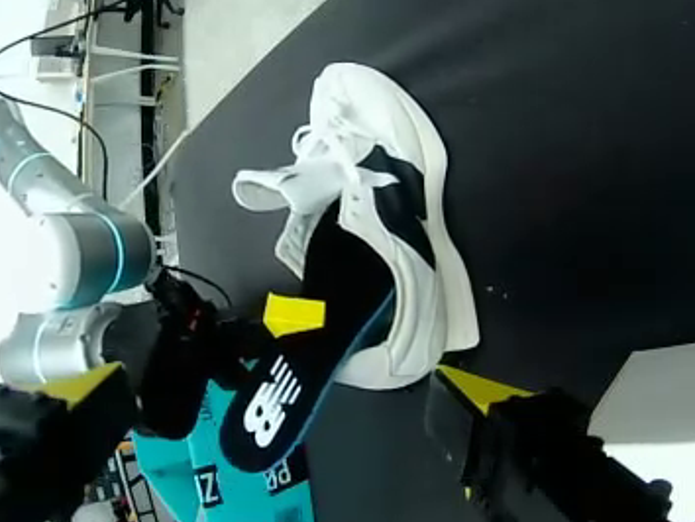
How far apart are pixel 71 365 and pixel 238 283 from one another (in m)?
0.35

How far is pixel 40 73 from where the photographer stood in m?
2.50

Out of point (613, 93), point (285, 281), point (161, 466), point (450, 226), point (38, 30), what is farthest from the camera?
point (38, 30)

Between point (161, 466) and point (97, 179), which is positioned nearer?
point (161, 466)

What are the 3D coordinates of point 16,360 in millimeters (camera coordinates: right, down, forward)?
(-315, 107, 301)

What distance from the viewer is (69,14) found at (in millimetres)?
2698

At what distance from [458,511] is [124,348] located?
0.34 m

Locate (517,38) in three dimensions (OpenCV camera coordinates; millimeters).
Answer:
(140, -167, 270)

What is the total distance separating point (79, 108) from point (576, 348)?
3448mm

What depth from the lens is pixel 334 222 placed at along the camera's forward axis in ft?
1.00

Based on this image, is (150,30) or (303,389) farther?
(150,30)

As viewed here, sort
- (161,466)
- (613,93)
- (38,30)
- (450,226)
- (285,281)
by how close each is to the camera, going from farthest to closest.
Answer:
(38,30)
(161,466)
(285,281)
(450,226)
(613,93)

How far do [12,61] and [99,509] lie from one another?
3766mm

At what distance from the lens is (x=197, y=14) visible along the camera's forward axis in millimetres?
2470

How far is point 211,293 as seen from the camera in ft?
2.34

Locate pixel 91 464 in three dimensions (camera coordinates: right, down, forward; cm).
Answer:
(-5.4, 4.7, 7.1)

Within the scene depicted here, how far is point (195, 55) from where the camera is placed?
251.9cm

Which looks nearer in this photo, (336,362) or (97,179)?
(336,362)

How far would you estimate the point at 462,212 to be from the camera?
332 millimetres

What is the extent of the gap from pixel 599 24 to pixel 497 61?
94 millimetres

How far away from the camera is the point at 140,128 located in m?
3.15

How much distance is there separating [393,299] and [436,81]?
0.19 m

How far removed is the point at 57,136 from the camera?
264.3 cm
